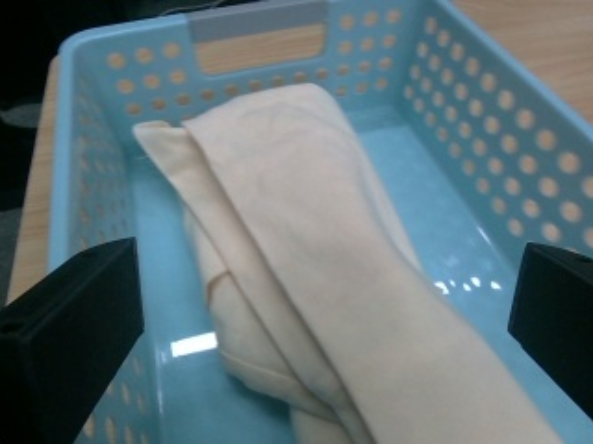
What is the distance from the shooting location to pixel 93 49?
8.21 inches

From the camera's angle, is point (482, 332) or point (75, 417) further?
point (482, 332)

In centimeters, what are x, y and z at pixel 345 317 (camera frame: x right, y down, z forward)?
(1.9, 3.7, 15.6)

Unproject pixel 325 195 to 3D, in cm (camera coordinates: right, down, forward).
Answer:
(1.3, -1.3, 19.1)

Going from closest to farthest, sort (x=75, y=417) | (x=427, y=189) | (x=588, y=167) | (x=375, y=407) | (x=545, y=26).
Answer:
(x=75, y=417)
(x=375, y=407)
(x=588, y=167)
(x=427, y=189)
(x=545, y=26)

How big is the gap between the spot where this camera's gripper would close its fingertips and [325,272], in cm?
5.7

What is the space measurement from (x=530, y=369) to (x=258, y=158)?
0.544ft

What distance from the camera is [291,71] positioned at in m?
0.255

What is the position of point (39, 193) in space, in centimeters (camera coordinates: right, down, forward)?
(-16.5, -1.8, 25.2)

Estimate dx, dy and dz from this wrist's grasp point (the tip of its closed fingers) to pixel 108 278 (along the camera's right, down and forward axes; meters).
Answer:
(-0.043, 0.004, -0.036)

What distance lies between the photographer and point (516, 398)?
0.146 meters

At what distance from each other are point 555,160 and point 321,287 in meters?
0.119

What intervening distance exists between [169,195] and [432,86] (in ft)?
0.585

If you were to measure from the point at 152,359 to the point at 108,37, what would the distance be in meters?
0.167

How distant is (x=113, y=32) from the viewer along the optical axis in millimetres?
209

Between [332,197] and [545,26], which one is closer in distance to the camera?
[332,197]

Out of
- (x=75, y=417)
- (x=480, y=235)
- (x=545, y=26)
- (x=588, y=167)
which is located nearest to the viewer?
(x=75, y=417)

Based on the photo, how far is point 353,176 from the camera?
0.202 m

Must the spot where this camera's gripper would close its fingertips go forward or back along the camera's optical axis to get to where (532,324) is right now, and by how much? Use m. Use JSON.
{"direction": "back", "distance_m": 0.025}

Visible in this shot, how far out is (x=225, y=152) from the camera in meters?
0.213

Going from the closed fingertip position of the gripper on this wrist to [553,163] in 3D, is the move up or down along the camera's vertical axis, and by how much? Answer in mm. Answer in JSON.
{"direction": "up", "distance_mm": 34}

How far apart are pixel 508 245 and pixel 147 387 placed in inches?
7.66

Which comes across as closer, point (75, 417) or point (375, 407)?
point (75, 417)

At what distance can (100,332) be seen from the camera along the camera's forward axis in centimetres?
7.5

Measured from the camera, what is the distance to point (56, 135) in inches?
6.24

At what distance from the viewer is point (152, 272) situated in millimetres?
217

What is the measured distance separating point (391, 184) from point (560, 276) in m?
0.179
